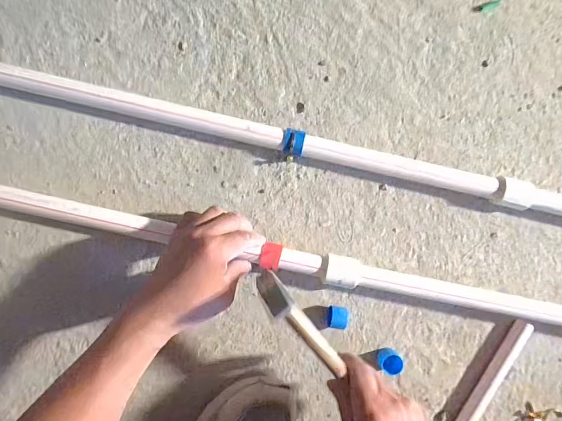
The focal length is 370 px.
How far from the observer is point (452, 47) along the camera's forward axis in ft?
1.552

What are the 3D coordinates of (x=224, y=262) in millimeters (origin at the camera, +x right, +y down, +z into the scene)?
(-56, 52, 369)

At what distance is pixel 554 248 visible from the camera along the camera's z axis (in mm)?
496

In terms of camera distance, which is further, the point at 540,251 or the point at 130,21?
the point at 540,251

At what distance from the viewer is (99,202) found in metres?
0.444

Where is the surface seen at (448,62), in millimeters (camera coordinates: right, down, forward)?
(214, -189, 473)

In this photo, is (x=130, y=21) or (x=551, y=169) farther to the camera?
(x=551, y=169)

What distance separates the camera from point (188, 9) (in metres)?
0.448

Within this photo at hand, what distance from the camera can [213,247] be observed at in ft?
1.183

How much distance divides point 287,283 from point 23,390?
33.5cm

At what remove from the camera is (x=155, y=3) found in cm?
44.5

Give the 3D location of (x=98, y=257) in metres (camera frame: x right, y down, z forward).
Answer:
(-0.220, 0.057, 0.447)

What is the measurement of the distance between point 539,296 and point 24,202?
654 mm

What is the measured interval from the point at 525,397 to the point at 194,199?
1.686 ft

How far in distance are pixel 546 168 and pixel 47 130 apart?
63.0 cm

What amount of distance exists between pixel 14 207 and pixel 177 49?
10.45 inches

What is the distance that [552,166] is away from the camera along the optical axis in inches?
19.27

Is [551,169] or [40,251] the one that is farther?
[551,169]

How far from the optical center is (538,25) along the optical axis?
477 millimetres

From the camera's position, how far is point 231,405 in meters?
0.428

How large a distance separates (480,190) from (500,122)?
10.3cm
